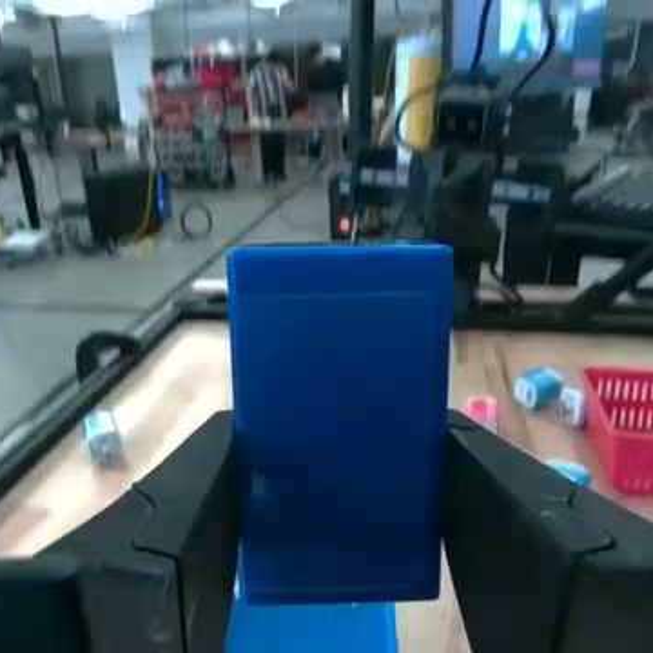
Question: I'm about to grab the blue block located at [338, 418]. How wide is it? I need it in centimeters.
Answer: 3 cm

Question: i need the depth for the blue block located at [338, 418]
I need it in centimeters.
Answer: 9 cm

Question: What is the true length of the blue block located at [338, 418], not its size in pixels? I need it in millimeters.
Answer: 60 mm

